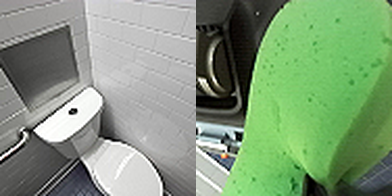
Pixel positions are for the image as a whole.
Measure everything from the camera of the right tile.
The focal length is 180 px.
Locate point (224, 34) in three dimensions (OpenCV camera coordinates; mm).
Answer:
(-125, -114, 320)

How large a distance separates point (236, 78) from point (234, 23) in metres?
0.100

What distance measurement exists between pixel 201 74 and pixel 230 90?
69 mm

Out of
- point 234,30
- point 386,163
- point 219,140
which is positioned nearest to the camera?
point 234,30

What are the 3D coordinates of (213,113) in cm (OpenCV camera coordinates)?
(-20.0, 3.9, 44.4)

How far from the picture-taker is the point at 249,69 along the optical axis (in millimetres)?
358

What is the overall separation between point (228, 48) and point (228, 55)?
1.2cm

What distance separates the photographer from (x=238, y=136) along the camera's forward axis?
0.451m

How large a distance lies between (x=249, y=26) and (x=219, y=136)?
0.280 meters

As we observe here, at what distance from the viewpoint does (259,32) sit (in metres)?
0.348

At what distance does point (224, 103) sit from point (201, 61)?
138 mm

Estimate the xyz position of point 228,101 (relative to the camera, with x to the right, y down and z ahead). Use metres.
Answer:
(-0.152, 0.007, 0.416)

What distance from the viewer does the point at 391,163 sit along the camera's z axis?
75.7 centimetres

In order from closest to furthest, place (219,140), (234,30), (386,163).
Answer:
(234,30) → (219,140) → (386,163)

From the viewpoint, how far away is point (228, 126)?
0.447 m

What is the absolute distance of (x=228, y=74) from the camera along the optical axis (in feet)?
1.123

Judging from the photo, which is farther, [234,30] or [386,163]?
[386,163]

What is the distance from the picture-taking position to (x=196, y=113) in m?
0.458

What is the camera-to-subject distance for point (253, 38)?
347 millimetres

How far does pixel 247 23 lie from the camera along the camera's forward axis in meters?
0.338

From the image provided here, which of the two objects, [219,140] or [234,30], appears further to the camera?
[219,140]

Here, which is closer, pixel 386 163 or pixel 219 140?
pixel 219 140

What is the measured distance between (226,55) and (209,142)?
0.232m
